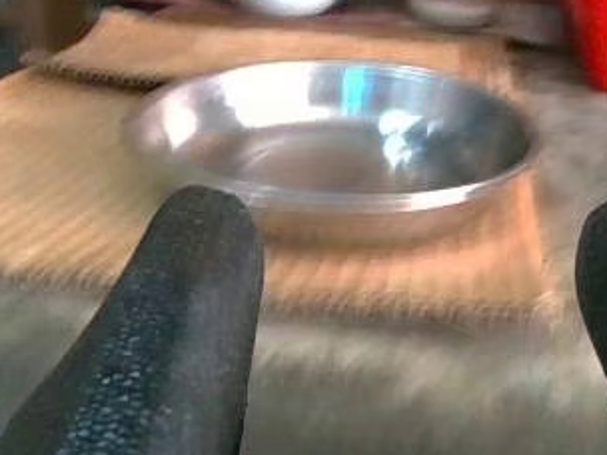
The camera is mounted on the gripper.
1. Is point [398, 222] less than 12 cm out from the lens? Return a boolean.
False
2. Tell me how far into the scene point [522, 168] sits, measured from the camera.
28.5 cm
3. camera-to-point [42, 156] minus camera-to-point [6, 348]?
10.6 cm
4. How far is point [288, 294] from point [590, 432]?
9.7 cm
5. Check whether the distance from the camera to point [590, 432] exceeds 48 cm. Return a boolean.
False
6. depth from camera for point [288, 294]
26.0 cm
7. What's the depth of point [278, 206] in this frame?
27.5 cm
